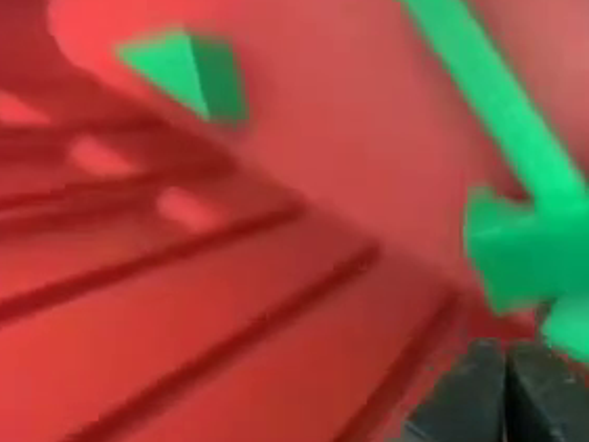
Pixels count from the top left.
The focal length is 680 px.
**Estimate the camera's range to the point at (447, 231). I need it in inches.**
Approximately 8.8 in.

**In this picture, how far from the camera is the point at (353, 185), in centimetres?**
Approximately 23.6 cm.

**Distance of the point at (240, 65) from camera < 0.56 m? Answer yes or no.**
Yes.

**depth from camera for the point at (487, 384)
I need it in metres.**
Approximately 0.082 m.

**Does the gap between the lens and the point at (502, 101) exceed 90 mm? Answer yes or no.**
Yes.

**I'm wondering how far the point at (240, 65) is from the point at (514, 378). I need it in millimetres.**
Approximately 183 mm.

